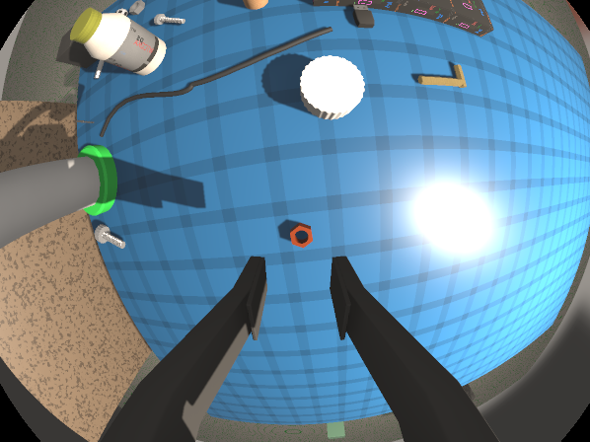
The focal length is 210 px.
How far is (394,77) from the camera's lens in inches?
6.06

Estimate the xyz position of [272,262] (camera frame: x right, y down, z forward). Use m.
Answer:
(-0.023, 0.042, 0.213)

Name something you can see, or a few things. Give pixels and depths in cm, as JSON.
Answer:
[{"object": "nut", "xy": [299, 241], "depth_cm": 19.9}, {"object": "bolt", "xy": [105, 235], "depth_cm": 19.9}, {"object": "hex key", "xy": [445, 81], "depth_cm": 14.2}, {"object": "cap", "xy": [331, 87], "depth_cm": 13.7}, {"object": "plug", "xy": [363, 16], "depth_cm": 12.8}, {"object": "bottle", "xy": [133, 55], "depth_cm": 11.5}]

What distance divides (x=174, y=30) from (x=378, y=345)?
0.309 m

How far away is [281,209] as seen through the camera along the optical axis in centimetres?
19.7

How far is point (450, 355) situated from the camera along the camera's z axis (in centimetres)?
26.5

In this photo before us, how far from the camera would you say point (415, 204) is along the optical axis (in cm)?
19.0

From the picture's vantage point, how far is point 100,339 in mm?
386

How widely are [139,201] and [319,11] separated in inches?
10.97

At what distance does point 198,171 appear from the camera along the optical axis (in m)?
0.188

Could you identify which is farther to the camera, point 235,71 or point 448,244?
point 448,244

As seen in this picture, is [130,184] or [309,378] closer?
[130,184]

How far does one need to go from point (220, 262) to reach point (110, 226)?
0.171 metres

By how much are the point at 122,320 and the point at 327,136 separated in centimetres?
81.7

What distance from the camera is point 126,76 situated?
0.510 ft

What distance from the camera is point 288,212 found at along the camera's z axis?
197 millimetres

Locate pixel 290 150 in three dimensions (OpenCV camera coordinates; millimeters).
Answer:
(-4, -62, 180)
